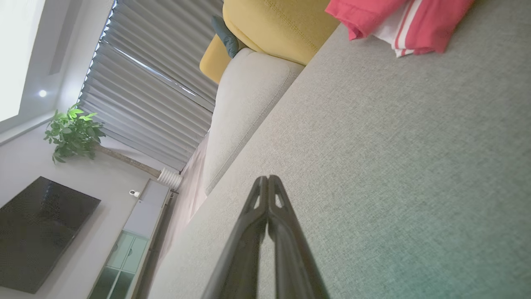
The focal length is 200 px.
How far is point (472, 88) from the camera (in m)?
0.13
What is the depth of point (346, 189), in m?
0.17
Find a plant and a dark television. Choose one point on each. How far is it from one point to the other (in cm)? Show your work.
Plant: pixel (72, 131), depth ≈ 282.9 cm
Dark television: pixel (37, 232), depth ≈ 196.1 cm
Difference in the image plane ≈ 125.1 cm
Depth difference = 282.9 − 196.1 = 86.8 cm
Distance = √(difference in the image plane² + depth difference²) = √(125.1² + 86.8²) = 152.3 cm
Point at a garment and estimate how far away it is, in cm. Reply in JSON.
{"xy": [398, 20], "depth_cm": 18.1}
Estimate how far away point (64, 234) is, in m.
2.10
